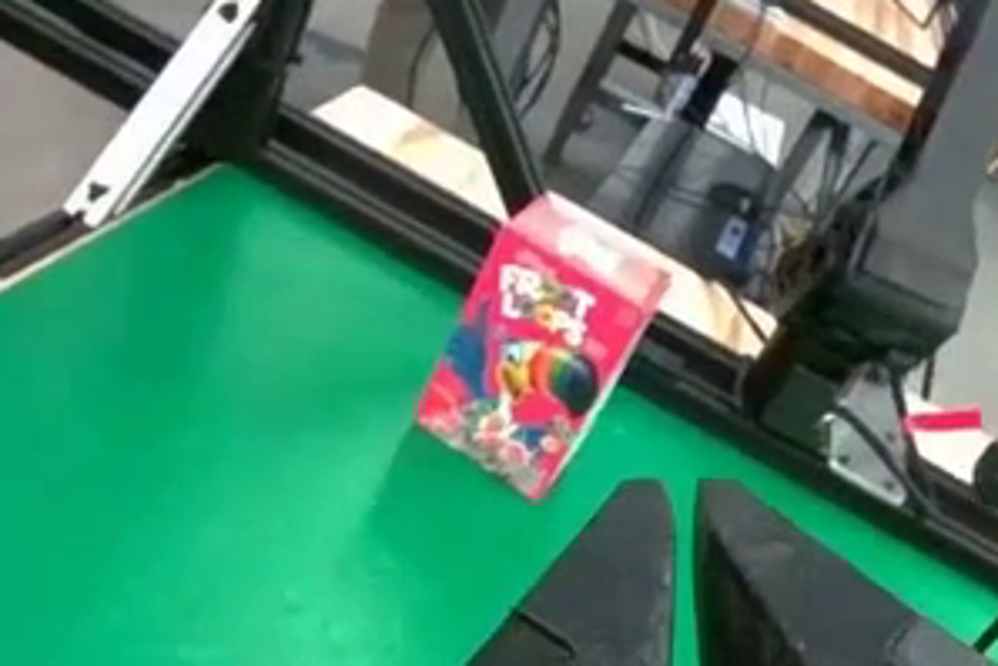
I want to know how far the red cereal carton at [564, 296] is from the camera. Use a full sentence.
The red cereal carton at [564, 296] has a depth from the camera of 47.3 cm.

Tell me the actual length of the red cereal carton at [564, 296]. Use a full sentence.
At full length, the red cereal carton at [564, 296] measures close to 12.6 cm.

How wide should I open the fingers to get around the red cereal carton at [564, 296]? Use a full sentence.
The real width of the red cereal carton at [564, 296] is roughly 7.5 cm.

